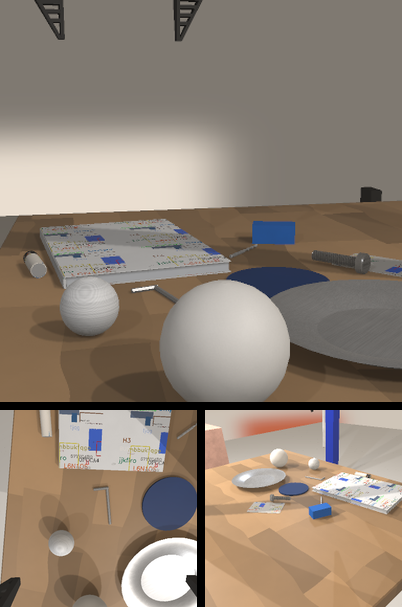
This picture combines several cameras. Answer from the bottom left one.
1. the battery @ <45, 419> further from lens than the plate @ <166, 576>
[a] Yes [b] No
b
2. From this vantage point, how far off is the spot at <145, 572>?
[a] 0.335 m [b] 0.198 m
a
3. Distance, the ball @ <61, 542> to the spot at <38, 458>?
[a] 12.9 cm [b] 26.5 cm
a
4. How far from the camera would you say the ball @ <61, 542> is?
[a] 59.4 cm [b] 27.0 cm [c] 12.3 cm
b
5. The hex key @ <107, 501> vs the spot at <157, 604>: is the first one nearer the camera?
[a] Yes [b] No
a
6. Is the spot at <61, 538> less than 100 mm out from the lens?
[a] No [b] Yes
a
